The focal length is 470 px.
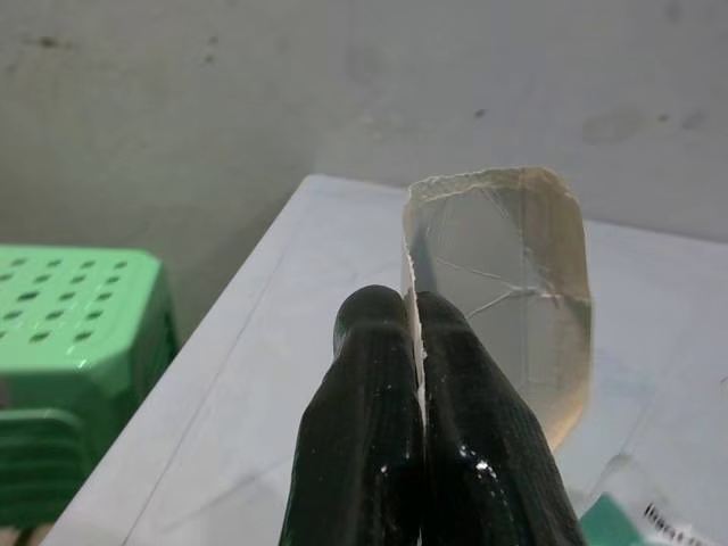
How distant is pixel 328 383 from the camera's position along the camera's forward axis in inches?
2.69

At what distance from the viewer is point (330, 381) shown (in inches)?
2.70

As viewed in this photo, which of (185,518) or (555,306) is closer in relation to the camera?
(555,306)

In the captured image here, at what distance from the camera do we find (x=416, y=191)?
0.412ft

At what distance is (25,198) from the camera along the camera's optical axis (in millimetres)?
791

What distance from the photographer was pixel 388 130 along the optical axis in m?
0.634

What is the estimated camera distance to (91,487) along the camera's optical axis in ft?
0.594

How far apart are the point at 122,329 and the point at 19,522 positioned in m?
0.218

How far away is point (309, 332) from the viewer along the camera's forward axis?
299 millimetres

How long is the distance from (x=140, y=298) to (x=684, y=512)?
52.6 cm

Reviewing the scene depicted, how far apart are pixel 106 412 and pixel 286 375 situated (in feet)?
0.956

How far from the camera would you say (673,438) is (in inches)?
10.30

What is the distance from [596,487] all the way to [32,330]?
0.506 metres

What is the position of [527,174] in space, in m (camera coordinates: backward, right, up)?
(-0.124, 0.042, 0.027)

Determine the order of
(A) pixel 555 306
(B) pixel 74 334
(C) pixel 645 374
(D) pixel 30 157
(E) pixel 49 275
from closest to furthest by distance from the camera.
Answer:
(A) pixel 555 306
(C) pixel 645 374
(B) pixel 74 334
(E) pixel 49 275
(D) pixel 30 157

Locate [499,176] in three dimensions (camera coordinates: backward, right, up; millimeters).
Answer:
(-125, 35, 26)

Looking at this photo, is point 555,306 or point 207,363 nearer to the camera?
point 555,306
